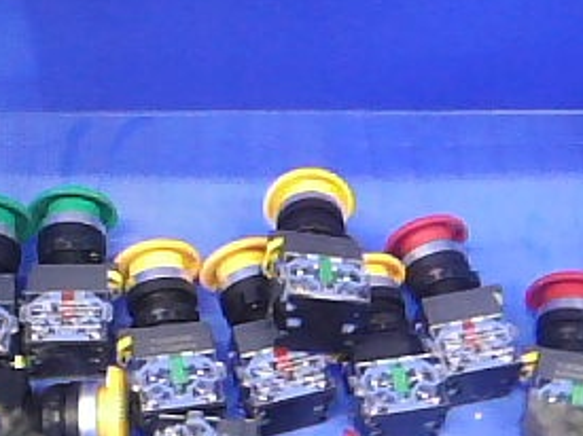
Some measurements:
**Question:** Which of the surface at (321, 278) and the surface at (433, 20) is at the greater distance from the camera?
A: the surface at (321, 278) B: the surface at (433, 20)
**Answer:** B

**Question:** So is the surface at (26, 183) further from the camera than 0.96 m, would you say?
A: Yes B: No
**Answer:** B

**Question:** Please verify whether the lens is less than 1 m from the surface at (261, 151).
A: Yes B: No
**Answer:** A

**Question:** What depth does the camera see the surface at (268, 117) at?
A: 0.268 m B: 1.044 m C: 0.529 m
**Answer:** C

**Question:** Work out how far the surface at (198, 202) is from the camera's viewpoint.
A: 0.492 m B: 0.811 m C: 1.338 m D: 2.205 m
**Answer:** A

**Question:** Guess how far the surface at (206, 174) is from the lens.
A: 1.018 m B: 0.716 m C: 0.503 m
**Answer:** C

